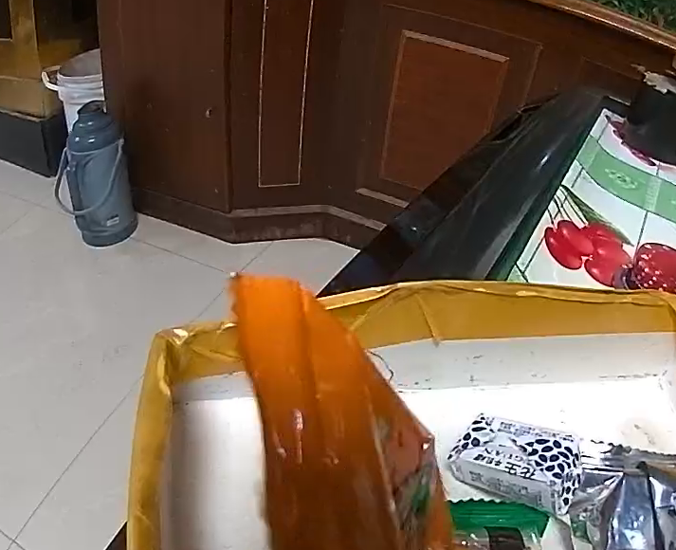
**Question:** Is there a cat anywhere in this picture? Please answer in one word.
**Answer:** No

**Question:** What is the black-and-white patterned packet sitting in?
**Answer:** It is in an open box with a yellow rim and a white inside.

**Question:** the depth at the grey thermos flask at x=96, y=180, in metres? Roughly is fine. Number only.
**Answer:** 1.4

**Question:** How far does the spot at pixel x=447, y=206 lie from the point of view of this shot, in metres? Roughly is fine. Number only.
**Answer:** 0.3

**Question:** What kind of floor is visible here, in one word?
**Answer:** Tiled

